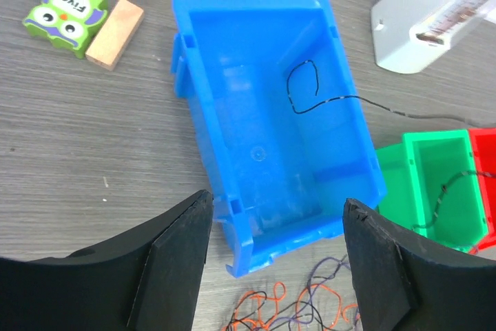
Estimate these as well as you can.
- Which object is more distant from the gripper's fingertips, the blue bin near (x=290, y=161) or the green owl block near (x=67, y=21)?
- The green owl block.
- So in this frame, is the bright green plastic bin near (x=410, y=198) off to the left or the right of the gripper?
- Right.
- Should the bright green plastic bin near (x=410, y=198) go down or up in the frame in order to reach the green owl block near (x=67, y=21)?
- Up.
